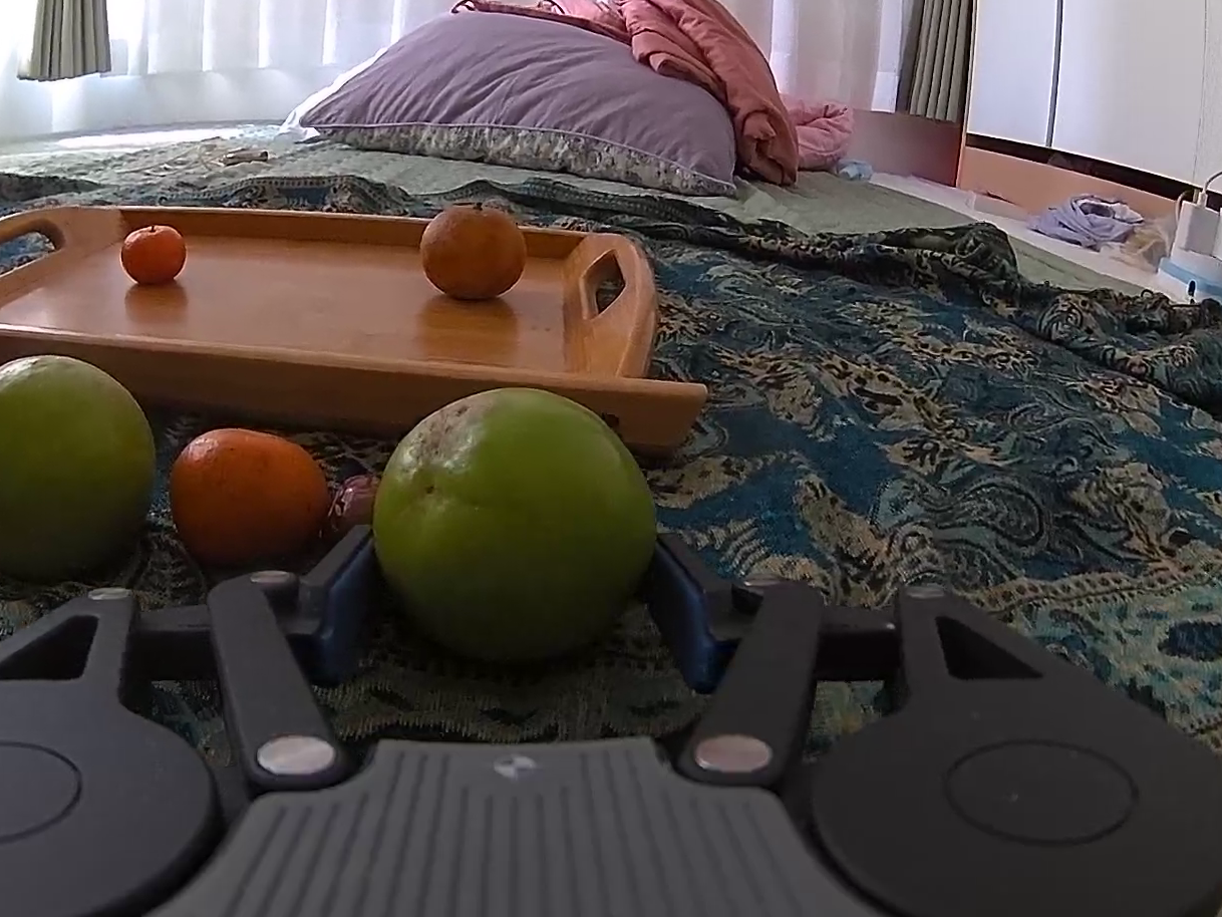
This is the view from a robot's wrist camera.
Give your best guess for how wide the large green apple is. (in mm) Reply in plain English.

The true width of the large green apple is 47 millimetres.

